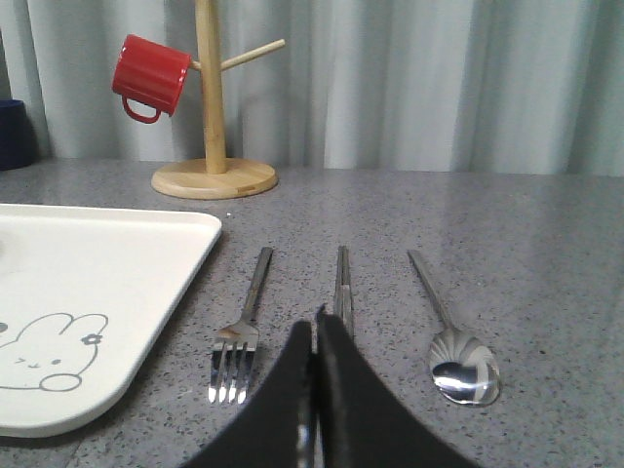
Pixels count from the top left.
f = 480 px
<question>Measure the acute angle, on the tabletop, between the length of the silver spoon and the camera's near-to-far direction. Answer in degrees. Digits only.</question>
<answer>1</answer>
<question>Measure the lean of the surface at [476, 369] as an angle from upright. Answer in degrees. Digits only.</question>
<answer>81</answer>
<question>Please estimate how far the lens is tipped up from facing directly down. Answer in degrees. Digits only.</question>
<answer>67</answer>
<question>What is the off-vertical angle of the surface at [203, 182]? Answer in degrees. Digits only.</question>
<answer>89</answer>
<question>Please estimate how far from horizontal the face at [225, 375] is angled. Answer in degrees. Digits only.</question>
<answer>35</answer>
